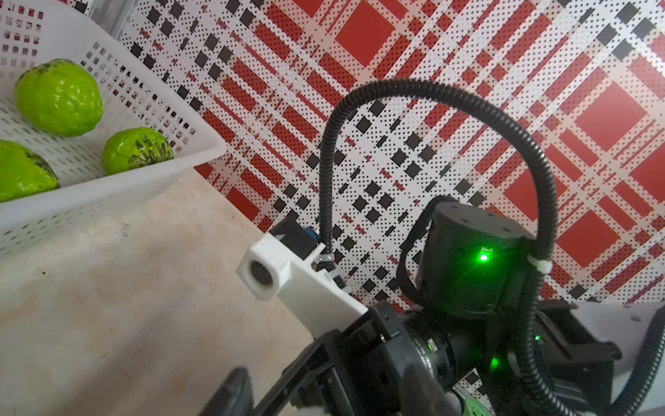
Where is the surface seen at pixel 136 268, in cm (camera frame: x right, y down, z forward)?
(-19.7, 5.6, 32.6)

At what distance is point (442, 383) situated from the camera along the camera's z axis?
195 millimetres

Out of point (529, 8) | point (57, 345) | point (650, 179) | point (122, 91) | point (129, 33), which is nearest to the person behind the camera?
point (57, 345)

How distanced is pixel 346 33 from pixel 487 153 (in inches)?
11.37

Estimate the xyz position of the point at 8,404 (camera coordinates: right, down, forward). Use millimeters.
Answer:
(-195, 110, 197)

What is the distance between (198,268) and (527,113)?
0.516 m

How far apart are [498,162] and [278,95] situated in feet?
1.237

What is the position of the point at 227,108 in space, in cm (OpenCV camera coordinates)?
(-18.7, -16.6, 57.4)

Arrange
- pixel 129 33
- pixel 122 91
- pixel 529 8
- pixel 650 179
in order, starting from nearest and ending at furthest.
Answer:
pixel 122 91, pixel 529 8, pixel 650 179, pixel 129 33

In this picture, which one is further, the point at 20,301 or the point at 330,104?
the point at 330,104

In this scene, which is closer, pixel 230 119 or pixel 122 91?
pixel 122 91

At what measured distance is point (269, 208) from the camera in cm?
60.5

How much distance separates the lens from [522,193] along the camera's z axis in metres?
0.537

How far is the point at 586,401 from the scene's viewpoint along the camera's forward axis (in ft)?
0.690

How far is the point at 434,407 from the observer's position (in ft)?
0.257

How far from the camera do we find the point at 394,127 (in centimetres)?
54.1

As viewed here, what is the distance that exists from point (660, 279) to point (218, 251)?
689 millimetres

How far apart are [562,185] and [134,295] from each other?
600 mm

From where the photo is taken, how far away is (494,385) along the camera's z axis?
0.742 feet

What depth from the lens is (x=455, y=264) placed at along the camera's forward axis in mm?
209

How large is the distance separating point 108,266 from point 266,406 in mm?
228

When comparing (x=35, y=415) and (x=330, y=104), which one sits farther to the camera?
(x=330, y=104)

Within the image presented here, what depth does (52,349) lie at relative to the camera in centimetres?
23.0
